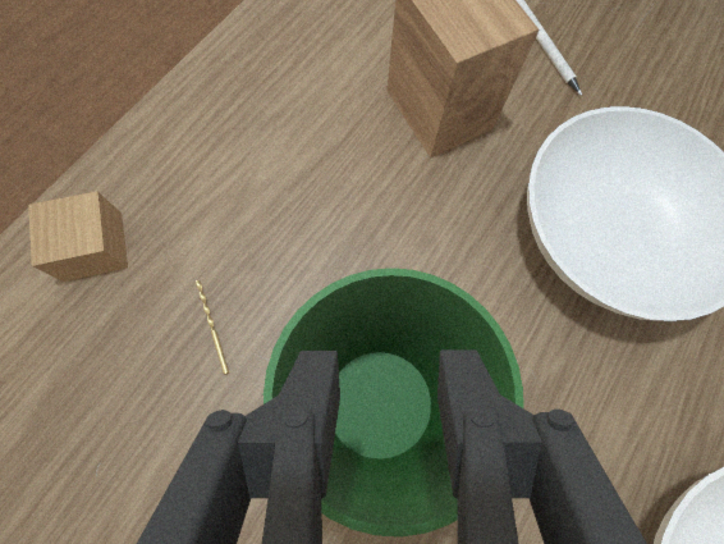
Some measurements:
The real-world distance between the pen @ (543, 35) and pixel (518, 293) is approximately 21 centimeters.
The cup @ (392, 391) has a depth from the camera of 24 centimeters.
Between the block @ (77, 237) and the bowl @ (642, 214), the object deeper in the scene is the bowl.
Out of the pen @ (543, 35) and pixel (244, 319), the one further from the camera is the pen @ (543, 35).
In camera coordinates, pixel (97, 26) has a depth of 143 centimeters.
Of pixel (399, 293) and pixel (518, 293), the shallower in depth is pixel (399, 293).
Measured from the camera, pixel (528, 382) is 25 centimeters away.
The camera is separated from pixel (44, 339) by 25 centimeters.
